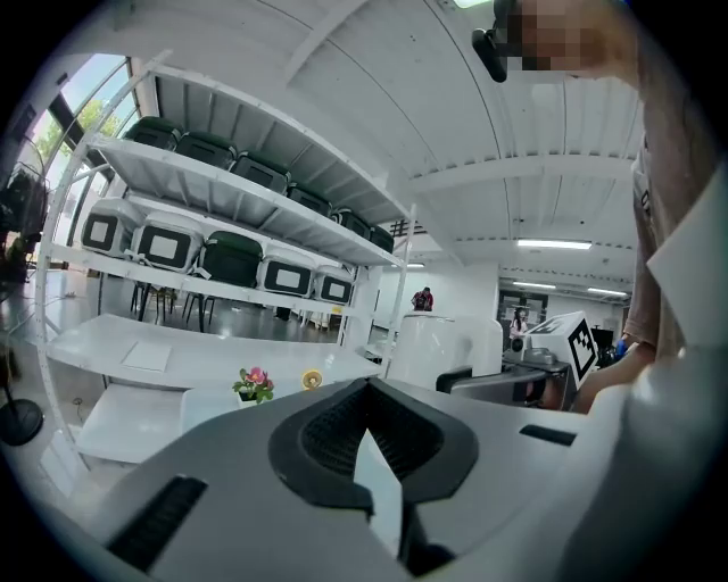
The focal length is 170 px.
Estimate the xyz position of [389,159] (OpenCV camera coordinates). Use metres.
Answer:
(0.317, -1.678, 1.843)

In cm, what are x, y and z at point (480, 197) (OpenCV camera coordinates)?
(176.7, -144.8, 212.5)

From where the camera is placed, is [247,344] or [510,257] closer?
[247,344]

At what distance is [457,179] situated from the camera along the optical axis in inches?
68.71

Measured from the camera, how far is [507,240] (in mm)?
2930

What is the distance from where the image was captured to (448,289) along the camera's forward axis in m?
4.695

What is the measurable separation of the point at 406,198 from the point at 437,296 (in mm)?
3398

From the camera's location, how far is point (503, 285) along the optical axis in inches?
196.86

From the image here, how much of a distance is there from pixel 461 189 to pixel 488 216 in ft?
2.865

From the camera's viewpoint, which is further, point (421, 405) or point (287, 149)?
point (287, 149)

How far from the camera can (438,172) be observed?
1882mm

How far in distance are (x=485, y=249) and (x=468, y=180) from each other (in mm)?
2491

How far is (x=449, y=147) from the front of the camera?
1.490 meters

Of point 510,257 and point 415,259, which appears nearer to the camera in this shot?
point 510,257

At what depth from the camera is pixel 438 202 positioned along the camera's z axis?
2.600m

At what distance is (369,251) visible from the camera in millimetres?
1122

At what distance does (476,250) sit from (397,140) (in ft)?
10.876
